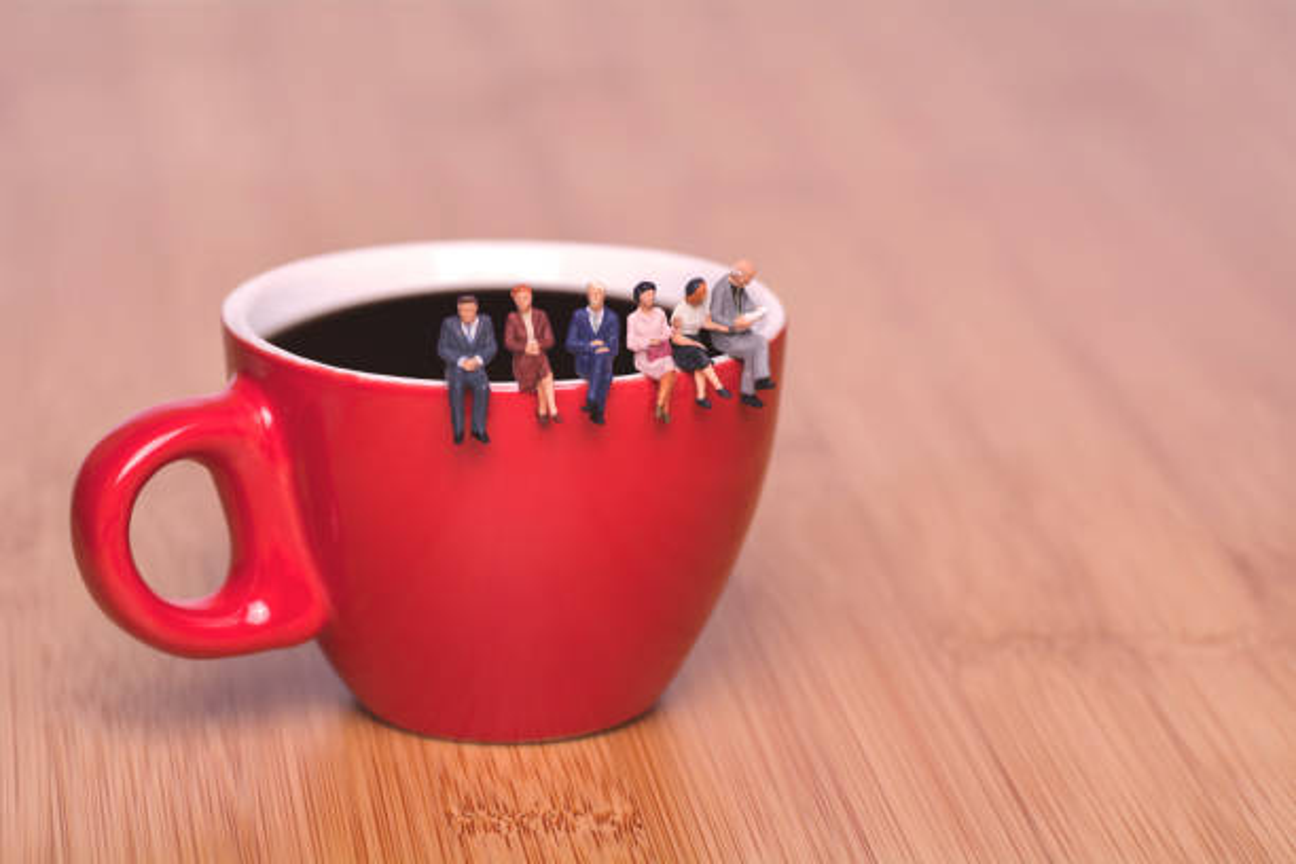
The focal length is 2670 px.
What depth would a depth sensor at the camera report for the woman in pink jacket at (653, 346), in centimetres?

28.3 cm

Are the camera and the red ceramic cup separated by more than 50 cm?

no

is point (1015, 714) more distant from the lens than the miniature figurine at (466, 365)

yes

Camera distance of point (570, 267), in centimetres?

32.5 cm

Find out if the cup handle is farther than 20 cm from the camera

yes

